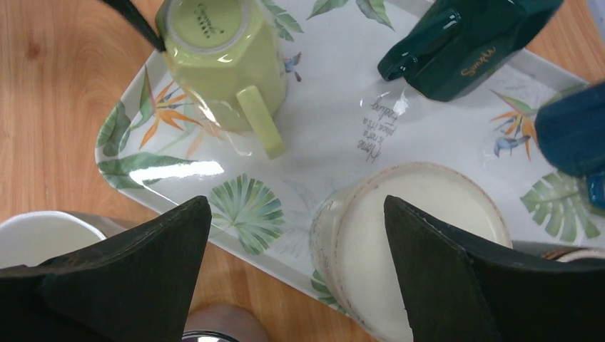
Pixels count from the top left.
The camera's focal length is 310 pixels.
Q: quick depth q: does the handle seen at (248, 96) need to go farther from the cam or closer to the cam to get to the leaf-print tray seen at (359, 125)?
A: Farther
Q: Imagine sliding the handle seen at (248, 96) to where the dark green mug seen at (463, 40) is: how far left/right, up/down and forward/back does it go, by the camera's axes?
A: 157 millimeters to the right, then 50 millimeters up, then 32 millimeters forward
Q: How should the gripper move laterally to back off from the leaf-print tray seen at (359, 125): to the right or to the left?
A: Left
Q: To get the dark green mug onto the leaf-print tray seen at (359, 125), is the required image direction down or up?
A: Down
